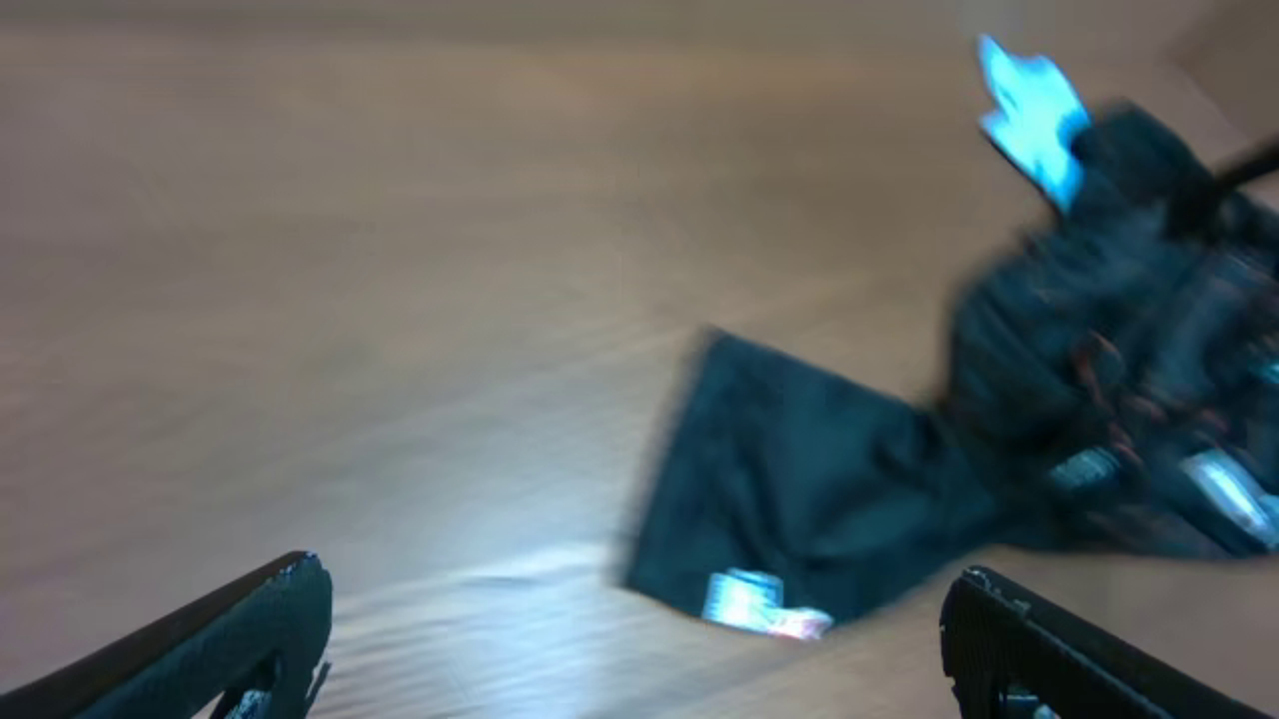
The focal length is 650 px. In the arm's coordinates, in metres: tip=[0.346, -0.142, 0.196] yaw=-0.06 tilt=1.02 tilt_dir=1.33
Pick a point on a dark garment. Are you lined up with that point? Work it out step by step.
Dark garment: at (832, 488)
Going straight down, the gripper lands at: (498, 689)
Error right in the picture: about 0.168 m
Error up in the picture: about 0.103 m
Picture right, in the arm's axes = (cos(yaw), sin(yaw)) = (cos(-0.06), sin(-0.06)) = (0.998, -0.060)
Picture up, in the arm's axes = (-sin(yaw), cos(yaw)) = (0.060, 0.998)
Move = error right * picture right + error up * picture up = 0.168 * (0.998, -0.060) + 0.103 * (0.060, 0.998) = (0.174, 0.093) m
Goal = tip + move = (0.346, -0.142) + (0.174, 0.093) = (0.520, -0.049) m
Length of the move = sqrt(0.174^2 + 0.093^2) = 0.197 m
Lined up (within 0.02 m)? 0.197 >= 0.02, so no
